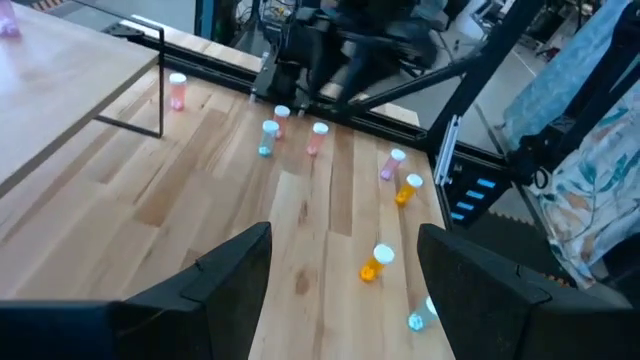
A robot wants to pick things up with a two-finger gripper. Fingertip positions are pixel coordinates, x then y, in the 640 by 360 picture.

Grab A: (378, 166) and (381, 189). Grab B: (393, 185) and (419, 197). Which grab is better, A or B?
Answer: B

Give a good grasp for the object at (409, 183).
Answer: [[396, 184], [417, 198]]

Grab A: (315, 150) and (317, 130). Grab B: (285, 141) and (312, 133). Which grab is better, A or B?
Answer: A

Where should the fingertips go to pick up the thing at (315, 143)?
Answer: [[304, 137], [327, 143]]

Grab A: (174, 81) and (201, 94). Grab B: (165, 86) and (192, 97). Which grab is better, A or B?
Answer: B

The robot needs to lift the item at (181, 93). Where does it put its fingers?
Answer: [[163, 90], [191, 93]]

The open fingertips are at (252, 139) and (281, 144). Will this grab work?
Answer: Yes

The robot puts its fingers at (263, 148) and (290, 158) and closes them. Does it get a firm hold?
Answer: No

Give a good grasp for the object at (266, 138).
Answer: [[254, 135], [280, 144]]

